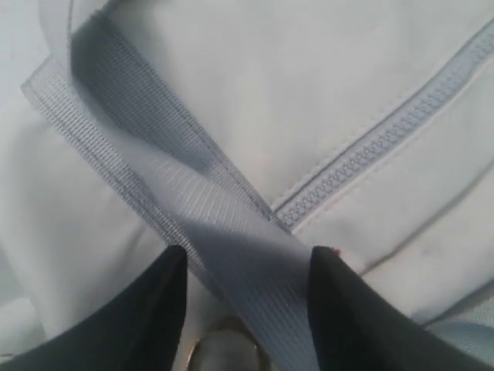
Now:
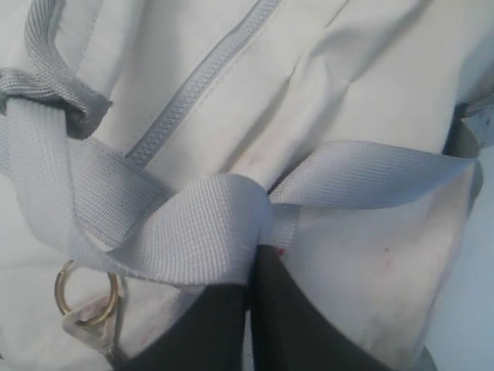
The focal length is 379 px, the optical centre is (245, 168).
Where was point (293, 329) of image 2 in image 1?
on the gripper
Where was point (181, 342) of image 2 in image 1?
on the gripper
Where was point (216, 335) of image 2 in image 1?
on the gripper
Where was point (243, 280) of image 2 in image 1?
on the gripper
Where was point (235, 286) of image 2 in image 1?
on the gripper
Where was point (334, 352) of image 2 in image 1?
on the gripper
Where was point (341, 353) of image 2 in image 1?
on the gripper
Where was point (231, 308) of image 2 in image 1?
on the gripper
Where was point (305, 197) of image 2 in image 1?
out of view
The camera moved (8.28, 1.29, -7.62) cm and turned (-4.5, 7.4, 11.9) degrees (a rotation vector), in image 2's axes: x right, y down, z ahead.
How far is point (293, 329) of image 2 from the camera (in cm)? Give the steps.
Same point in image 1: it moves with the camera, so can't triangulate
Depth by eye ≈ 7.3 cm
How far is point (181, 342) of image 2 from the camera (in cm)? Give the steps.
Same point in image 1: it moves with the camera, so can't triangulate
Depth by eye ≈ 6.7 cm
